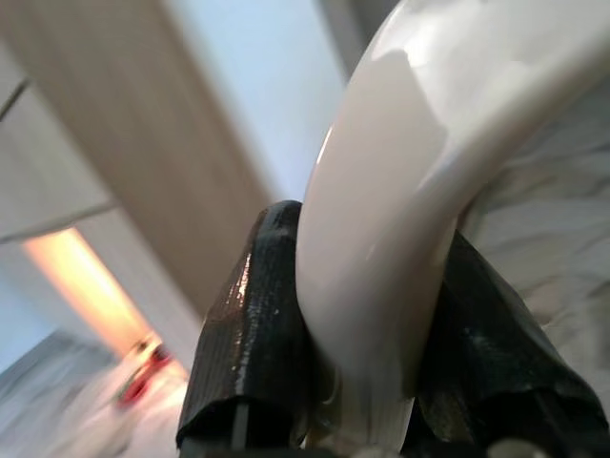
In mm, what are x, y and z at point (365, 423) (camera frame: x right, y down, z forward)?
(11, 35, 67)

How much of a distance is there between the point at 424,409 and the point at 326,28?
0.961 m

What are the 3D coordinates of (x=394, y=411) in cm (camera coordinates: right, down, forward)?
(1.6, 3.3, 6.7)

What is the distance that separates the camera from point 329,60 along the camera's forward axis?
3.025 feet

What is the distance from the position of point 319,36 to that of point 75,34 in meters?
0.595

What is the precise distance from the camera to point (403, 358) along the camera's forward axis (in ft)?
0.199

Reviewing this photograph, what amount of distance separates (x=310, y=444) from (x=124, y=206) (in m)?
1.018

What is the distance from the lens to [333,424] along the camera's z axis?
0.067m

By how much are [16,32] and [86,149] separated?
28.2cm

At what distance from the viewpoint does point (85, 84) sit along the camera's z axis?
3.099 feet

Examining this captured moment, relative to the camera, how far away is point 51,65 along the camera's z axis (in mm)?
910

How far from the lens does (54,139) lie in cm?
92.7

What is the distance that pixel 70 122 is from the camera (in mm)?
920

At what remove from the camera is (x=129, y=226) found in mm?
975

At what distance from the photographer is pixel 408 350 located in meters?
0.060

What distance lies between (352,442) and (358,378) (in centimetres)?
1.7

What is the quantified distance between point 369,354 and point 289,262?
0.061 ft

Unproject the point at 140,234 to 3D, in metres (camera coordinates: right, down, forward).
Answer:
(-0.425, 0.034, 0.994)
